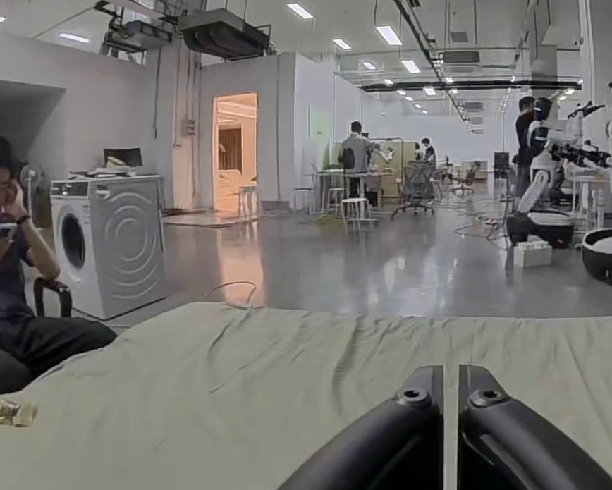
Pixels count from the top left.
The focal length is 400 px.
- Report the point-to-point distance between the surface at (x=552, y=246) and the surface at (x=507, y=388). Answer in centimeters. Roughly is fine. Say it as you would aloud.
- Three hundred thirty-eight centimetres.
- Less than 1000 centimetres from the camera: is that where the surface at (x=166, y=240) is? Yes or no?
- Yes.
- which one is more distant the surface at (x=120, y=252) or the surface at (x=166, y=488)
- The surface at (x=120, y=252).
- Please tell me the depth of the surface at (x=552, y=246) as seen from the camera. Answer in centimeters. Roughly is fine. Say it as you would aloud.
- Three hundred thirty-six centimetres.
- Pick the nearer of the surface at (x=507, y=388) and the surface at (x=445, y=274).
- The surface at (x=507, y=388).
